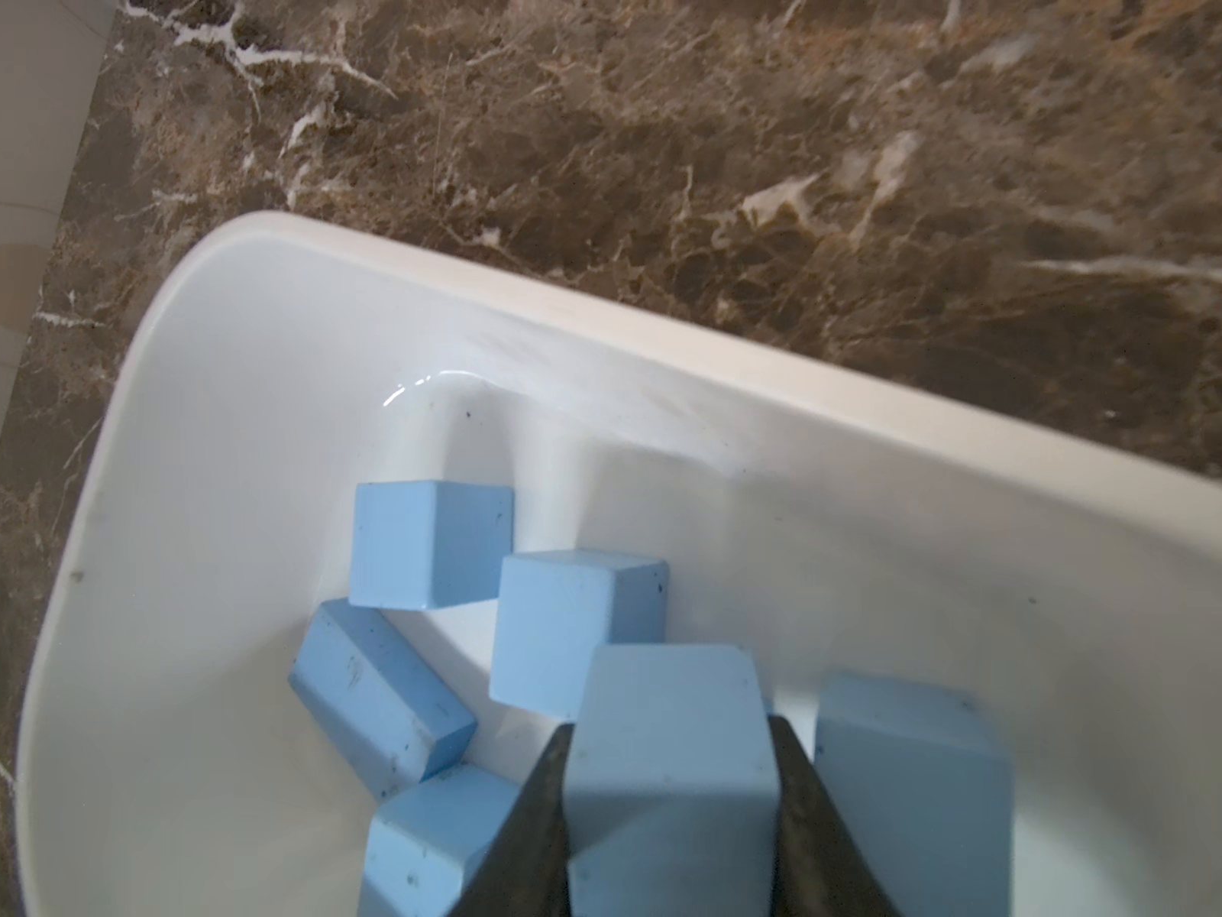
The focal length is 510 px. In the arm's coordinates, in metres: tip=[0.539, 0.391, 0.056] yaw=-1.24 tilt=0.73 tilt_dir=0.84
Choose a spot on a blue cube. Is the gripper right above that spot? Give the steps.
Blue cube: at (431, 529)
Where the gripper would land: (674, 748)
Gap right in the picture ≈ -0.066 m
Gap up in the picture ≈ 0.038 m
Picture right, in the arm's axes = (cos(yaw), sin(yaw)) = (cos(-1.24), sin(-1.24)) = (0.325, -0.946)
Picture up, in the arm's axes = (-sin(yaw), cos(yaw)) = (0.946, 0.325)
Move = gap right × picture right + gap up × picture up = -0.066 × (0.325, -0.946) + 0.038 × (0.946, 0.325) = (0.014, 0.075) m
New position = tip + move = (0.539, 0.391) + (0.014, 0.075) = (0.553, 0.466) m
Length of the move = √(0.014² + 0.075²) = 0.076 m
Lined up (within 0.02 m)? 0.076 ≥ 0.02, so no
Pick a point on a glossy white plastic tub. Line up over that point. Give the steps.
Glossy white plastic tub: at (370, 354)
Where the gripper would land: (674, 748)
Gap right in the picture ≈ -0.117 m
Gap up in the picture ≈ 0.092 m
Picture right, in the arm's axes = (cos(yaw), sin(yaw)) = (cos(-1.24), sin(-1.24)) = (0.325, -0.946)
Picture up, in the arm's axes = (-sin(yaw), cos(yaw)) = (0.946, 0.325)
Move = gap right × picture right + gap up × picture up = -0.117 × (0.325, -0.946) + 0.092 × (0.946, 0.325) = (0.049, 0.141) m
New position = tip + move = (0.539, 0.391) + (0.049, 0.141) = (0.588, 0.532) m
Length of the move = √(0.049² + 0.141²) = 0.149 m
Lined up already (within 0.02 m)? 0.149 ≥ 0.02, so no
